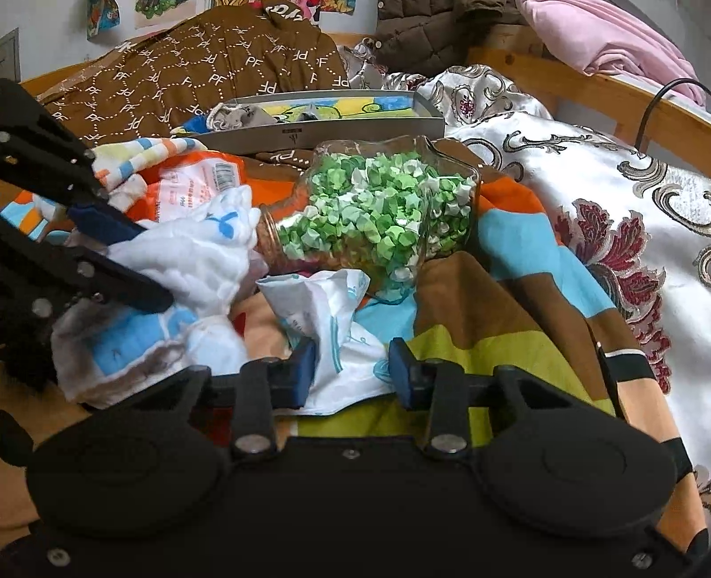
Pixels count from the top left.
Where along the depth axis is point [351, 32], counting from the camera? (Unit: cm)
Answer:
Depth: 94.1 centimeters.
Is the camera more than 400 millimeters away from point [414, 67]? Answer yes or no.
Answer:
yes
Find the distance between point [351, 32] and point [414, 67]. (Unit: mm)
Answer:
They're about 495 millimeters apart.
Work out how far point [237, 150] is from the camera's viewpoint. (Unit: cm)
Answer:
Roughly 32.0 centimeters from the viewpoint.
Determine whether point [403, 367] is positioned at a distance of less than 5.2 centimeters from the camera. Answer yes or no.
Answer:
no
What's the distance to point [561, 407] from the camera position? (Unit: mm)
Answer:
Estimated at 68 millimeters.
